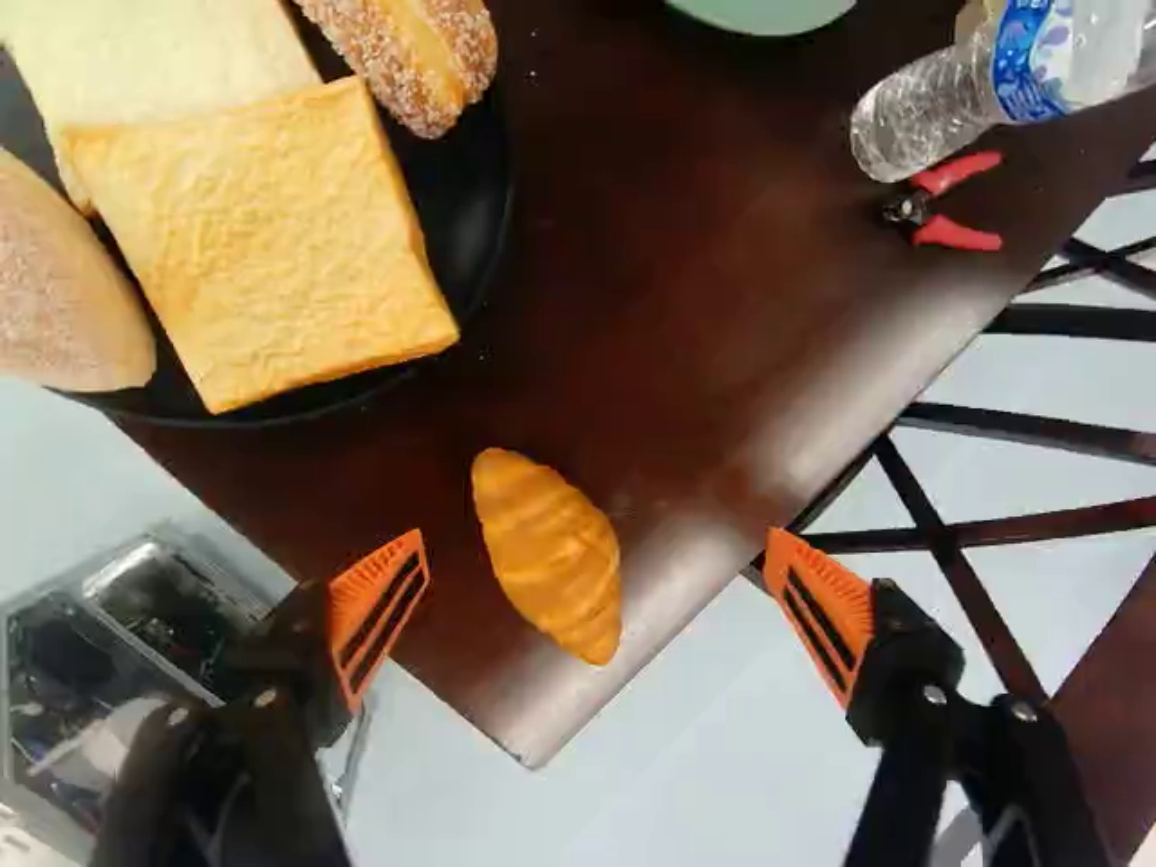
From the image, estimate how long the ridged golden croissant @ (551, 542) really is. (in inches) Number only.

4.7

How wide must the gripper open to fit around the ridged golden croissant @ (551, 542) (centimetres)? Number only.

6.5

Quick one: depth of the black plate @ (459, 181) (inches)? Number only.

8.3

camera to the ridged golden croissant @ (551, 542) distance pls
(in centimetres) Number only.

21.7

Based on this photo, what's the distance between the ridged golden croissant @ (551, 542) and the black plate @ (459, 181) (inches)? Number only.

7.2

